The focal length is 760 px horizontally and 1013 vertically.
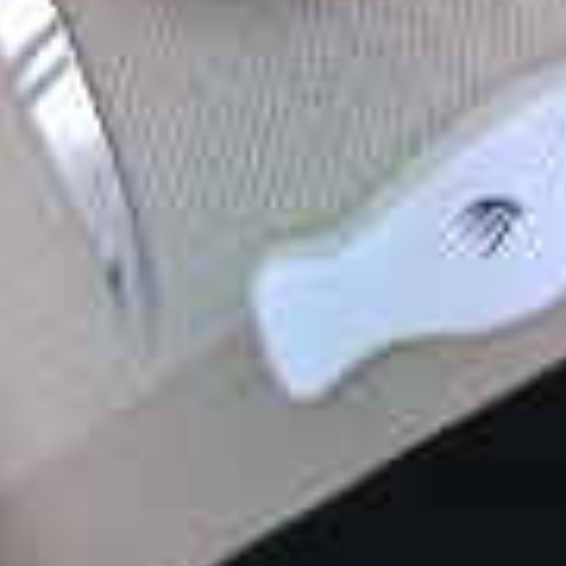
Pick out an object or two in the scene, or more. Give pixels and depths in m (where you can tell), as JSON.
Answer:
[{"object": "shiny metal blade", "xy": [59, 110], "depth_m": 0.159}, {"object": "fish", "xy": [468, 223]}]

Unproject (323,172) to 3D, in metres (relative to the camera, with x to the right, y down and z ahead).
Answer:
(0.009, -0.018, 0.169)

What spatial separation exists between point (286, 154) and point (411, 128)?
0.090 feet

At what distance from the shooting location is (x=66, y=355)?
17.9 cm

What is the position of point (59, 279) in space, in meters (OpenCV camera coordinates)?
(-0.050, 0.000, 0.174)

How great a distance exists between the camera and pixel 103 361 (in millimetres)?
181

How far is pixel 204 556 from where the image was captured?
20.1 centimetres

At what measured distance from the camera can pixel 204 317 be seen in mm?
179

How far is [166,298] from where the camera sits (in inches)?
6.97

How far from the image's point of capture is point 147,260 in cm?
17.3

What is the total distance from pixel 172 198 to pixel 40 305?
36mm

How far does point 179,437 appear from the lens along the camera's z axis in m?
0.19

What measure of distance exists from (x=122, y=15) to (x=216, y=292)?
0.05 meters

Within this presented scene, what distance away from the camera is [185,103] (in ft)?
0.54
